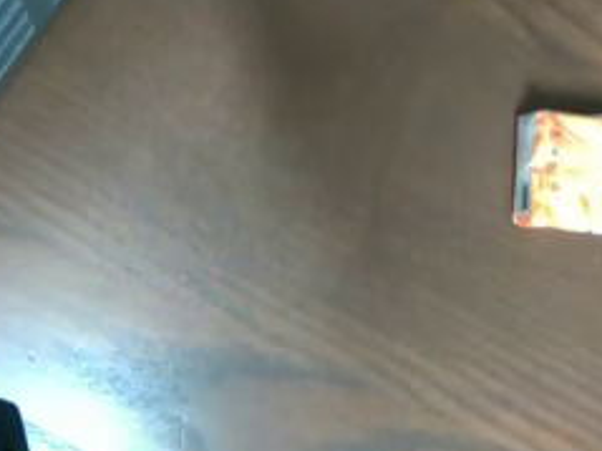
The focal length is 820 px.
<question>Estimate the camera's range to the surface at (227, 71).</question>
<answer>The surface at (227, 71) appears at a camera distance of 37.1 cm.</answer>
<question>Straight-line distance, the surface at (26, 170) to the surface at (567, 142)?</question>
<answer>Straight-line distance, the surface at (26, 170) to the surface at (567, 142): 23.5 cm.</answer>
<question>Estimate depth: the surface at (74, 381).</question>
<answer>Measured from the camera, the surface at (74, 381) is 36.3 cm away.</answer>
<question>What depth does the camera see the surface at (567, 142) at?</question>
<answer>The distance between the lens and the surface at (567, 142) is 35.6 cm.</answer>
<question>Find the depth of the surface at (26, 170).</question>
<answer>The camera sees the surface at (26, 170) at a depth of 36.2 cm.</answer>
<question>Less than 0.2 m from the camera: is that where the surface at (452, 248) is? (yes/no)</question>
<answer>no</answer>
